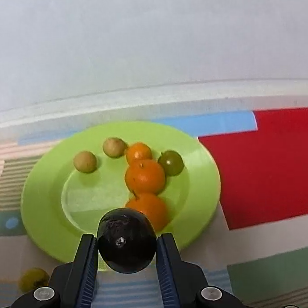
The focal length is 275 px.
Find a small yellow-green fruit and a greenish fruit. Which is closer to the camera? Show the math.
Small yellow-green fruit: pixel (34, 279), depth ≈ 21.0 cm
Greenish fruit: pixel (172, 162), depth ≈ 29.5 cm
Comparison: 21.0 < 29.5
Closer: small yellow-green fruit
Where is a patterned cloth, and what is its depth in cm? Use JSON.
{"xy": [278, 173], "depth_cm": 29.0}
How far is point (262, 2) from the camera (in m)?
0.28
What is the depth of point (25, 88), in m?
0.36
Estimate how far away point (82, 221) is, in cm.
27.6
